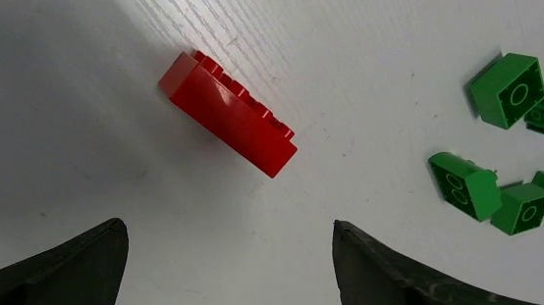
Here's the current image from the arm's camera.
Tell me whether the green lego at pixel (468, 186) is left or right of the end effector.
Pretty sure it's right.
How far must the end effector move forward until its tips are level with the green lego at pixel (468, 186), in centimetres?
Around 7.1 cm to go.
